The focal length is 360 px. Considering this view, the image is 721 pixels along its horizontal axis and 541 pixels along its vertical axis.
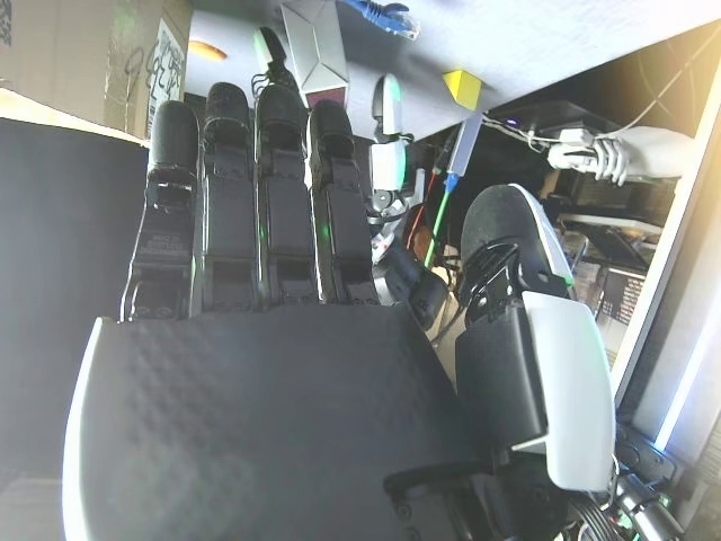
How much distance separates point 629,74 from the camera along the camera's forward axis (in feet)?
2.315

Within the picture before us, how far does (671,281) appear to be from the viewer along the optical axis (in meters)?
0.361

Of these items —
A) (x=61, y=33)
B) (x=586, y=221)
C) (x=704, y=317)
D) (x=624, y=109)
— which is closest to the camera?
(x=61, y=33)

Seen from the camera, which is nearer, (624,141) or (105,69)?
(105,69)

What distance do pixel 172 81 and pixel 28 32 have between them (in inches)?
6.87

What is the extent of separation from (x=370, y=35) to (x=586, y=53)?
17.8 centimetres

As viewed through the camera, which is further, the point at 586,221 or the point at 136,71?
the point at 586,221

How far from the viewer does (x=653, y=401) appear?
360mm

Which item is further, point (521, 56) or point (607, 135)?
point (607, 135)

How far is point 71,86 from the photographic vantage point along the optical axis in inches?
6.87

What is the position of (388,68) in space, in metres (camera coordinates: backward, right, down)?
(-0.376, 0.028, -0.237)

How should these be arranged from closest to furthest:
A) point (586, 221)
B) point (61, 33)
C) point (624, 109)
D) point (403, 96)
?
point (61, 33) < point (403, 96) < point (624, 109) < point (586, 221)

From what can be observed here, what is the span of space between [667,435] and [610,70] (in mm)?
756

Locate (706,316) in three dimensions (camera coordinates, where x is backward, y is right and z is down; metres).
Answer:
(-0.324, 0.329, 0.025)

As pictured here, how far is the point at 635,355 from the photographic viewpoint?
38.5 cm

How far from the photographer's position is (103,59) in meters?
0.196

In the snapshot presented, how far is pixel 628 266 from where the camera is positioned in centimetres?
146.0

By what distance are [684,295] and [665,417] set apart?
4.91 inches

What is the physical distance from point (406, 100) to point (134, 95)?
334mm

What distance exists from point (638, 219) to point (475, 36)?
1.351m

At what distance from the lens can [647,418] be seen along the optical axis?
0.364 meters

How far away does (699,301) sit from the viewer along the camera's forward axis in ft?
1.092

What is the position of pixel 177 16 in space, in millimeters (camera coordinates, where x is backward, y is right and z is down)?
(-283, -153, -227)
